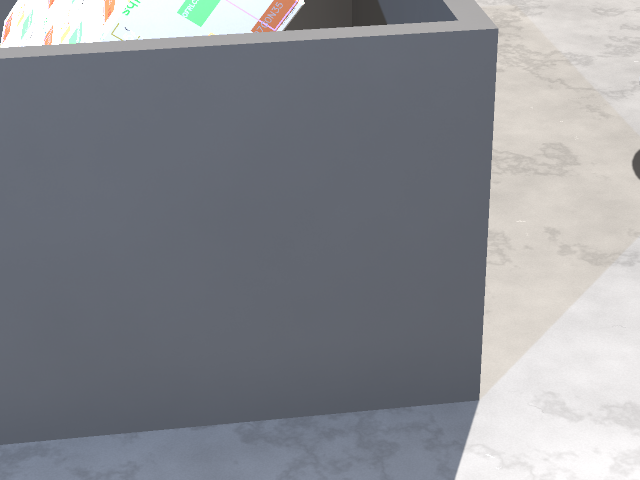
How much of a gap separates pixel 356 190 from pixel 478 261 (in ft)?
0.206

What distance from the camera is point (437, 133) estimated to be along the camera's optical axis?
0.465 metres

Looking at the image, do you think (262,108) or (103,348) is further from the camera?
(103,348)

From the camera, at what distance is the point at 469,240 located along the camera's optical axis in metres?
0.489

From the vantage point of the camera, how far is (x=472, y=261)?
49.4 cm

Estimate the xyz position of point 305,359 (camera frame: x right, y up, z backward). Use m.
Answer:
(-0.006, -0.051, -0.506)

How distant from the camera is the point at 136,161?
0.454 metres

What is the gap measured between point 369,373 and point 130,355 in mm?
102

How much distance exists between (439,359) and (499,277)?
121 mm

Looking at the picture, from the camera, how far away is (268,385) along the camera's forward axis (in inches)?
20.05

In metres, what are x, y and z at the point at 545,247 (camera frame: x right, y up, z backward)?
(0.123, -0.004, -0.651)

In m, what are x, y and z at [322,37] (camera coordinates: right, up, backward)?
(0.001, 0.075, -0.443)

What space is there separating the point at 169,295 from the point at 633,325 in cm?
23.5

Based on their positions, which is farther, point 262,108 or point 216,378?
point 216,378

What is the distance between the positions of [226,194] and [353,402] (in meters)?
0.115

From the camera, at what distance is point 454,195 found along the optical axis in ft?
1.569

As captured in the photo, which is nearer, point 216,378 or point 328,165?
point 328,165

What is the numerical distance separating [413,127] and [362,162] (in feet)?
0.079

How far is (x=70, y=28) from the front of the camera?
1.713 feet

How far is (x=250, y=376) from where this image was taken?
506 millimetres

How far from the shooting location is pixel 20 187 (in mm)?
453
